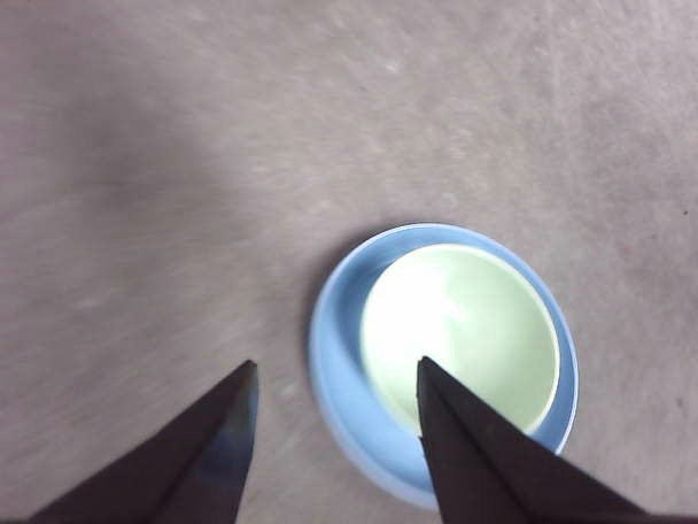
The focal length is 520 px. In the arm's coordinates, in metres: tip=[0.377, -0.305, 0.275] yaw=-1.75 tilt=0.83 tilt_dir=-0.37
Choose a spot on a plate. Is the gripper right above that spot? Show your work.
Plate: pixel (332, 341)
Where the gripper would land: (266, 458)
Error right in the image ~ 0.040 m
Error up in the image ~ 0.075 m
Image right, in the arm's axes = (cos(yaw), sin(yaw)) = (cos(-1.75), sin(-1.75)) = (-0.178, -0.984)
Image up, in the arm's axes = (-sin(yaw), cos(yaw)) = (0.984, -0.178)
Move = error right * image right + error up * image up = 0.040 * (-0.178, -0.984) + 0.075 * (0.984, -0.178) = (0.067, -0.053) m
Target = tip + move = (0.377, -0.305) + (0.067, -0.053) = (0.444, -0.358) m
Length of the move = sqrt(0.067**2 + (-0.053)**2) = 0.085 m
Lined up (within 0.02 m)? 0.085 >= 0.02, so no
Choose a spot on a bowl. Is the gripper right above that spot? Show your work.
Bowl: pixel (468, 329)
Where the gripper would land: (266, 458)
Error right in the image ~ 0.150 m
Error up in the image ~ 0.093 m
Image right, in the arm's axes = (cos(yaw), sin(yaw)) = (cos(-1.75), sin(-1.75)) = (-0.178, -0.984)
Image up, in the arm's axes = (-sin(yaw), cos(yaw)) = (0.984, -0.178)
Move = error right * image right + error up * image up = 0.150 * (-0.178, -0.984) + 0.093 * (0.984, -0.178) = (0.065, -0.164) m
Target = tip + move = (0.377, -0.305) + (0.065, -0.164) = (0.442, -0.469) m
Length of the move = sqrt(0.065**2 + (-0.164)**2) = 0.176 m
Lined up (within 0.02 m)? 0.176 >= 0.02, so no
